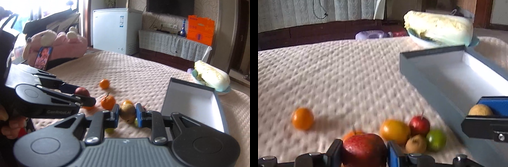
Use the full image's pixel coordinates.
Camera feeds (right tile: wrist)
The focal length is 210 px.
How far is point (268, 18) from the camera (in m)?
1.64
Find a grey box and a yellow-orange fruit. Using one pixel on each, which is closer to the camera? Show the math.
Grey box: pixel (458, 85), depth ≈ 37.5 cm
Yellow-orange fruit: pixel (395, 132), depth ≈ 25.5 cm
Compare the depths: 25.5 < 37.5
Closer to the camera: yellow-orange fruit
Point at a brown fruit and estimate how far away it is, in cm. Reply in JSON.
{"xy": [415, 143], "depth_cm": 24.1}
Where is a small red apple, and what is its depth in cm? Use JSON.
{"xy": [419, 125], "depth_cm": 26.1}
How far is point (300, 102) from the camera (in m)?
0.35
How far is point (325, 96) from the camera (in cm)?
36.2
